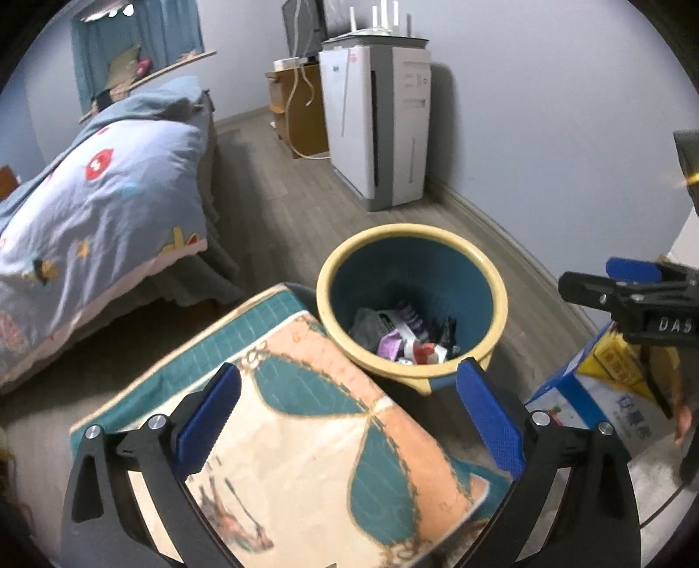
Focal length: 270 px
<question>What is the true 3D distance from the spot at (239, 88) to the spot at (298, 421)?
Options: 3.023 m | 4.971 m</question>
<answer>3.023 m</answer>
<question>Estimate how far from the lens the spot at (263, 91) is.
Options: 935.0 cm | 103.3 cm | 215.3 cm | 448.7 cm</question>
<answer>215.3 cm</answer>
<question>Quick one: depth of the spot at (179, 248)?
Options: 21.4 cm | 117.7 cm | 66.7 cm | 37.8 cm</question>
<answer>37.8 cm</answer>
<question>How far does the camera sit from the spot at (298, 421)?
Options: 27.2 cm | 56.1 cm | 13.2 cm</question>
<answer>27.2 cm</answer>
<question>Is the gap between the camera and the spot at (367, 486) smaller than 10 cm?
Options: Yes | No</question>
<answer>No</answer>
